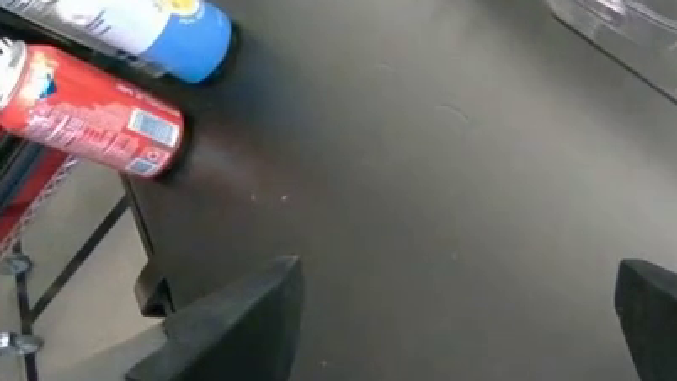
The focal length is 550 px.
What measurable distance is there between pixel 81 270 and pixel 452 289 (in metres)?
2.26

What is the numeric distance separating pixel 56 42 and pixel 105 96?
0.18 metres

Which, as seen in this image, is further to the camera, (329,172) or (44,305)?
(44,305)

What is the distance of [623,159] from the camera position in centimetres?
23.6

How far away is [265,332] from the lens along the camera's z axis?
0.09m

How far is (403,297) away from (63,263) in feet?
7.80

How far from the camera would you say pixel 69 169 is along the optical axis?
180.6 cm

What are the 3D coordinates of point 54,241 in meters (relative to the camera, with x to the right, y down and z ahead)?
(-1.182, 0.215, 2.466)

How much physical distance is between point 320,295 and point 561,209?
0.15 meters

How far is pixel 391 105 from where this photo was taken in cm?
33.6

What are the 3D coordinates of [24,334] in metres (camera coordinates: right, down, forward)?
(-1.250, 0.578, 2.373)

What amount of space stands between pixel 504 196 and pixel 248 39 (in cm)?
27.0

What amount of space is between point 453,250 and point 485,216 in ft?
0.08

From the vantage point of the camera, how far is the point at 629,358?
215 mm

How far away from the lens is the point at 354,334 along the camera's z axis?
0.31 m

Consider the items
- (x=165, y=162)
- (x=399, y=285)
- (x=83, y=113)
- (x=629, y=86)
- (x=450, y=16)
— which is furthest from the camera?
(x=165, y=162)

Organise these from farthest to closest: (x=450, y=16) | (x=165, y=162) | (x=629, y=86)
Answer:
1. (x=165, y=162)
2. (x=450, y=16)
3. (x=629, y=86)

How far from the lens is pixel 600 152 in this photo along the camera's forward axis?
244mm

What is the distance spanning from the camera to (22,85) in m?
0.38

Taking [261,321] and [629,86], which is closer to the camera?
[261,321]

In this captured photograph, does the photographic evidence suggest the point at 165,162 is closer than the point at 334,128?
No

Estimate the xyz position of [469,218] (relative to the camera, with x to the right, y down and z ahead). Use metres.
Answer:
(0.069, 0.015, 0.281)

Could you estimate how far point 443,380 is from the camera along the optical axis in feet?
0.87
